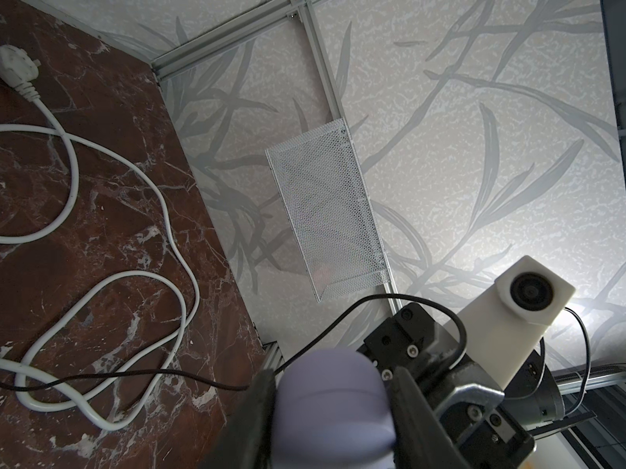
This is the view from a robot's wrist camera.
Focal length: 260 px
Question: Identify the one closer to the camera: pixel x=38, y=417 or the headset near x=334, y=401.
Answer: The headset near x=334, y=401, it seems.

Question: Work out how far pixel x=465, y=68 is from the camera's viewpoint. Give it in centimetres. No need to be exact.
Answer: Somewhere near 56 centimetres.

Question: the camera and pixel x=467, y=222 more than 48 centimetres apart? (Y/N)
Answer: Y

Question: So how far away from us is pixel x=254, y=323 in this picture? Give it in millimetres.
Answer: I'd say 794 millimetres.

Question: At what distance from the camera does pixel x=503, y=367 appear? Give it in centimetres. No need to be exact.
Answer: About 15 centimetres from the camera.

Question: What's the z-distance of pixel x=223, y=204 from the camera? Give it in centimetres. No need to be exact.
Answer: 73 centimetres or so.

